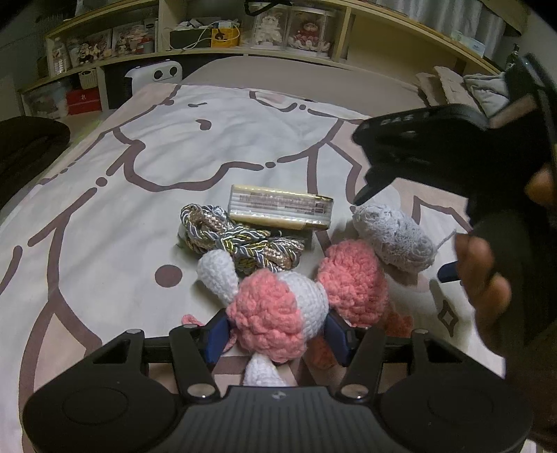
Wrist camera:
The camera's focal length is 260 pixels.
The estimated distance from the gold box at (280, 210) to the point at (273, 89) is 47.1 cm.
The estimated distance from the point at (480, 153) to the point at (473, 323) is 18.5 cm.
The estimated distance from the point at (384, 129) to the point at (416, 91) is 101.7 cm.
The estimated distance from the point at (344, 314) to the point at (443, 213) is 24.7 cm.
In this image, the depth of the gold box at (280, 210) is roughly 18.1 cm.
From the viewpoint of this photo, the point at (384, 129) is 12.3 cm away.
In this image, the depth of the point at (273, 89) is roughly 50.3 cm.
